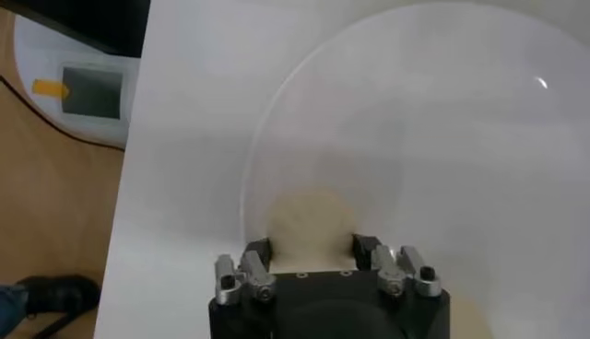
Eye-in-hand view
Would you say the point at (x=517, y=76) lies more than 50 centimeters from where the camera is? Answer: No
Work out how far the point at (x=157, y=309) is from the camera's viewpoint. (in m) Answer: Approximately 0.252 meters
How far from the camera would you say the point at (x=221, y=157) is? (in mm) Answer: Approximately 258 millimeters
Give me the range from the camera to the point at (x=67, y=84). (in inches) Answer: Approximately 30.7 inches
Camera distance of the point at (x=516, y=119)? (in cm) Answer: Approximately 24.8 centimeters
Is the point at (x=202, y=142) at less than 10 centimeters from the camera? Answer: No
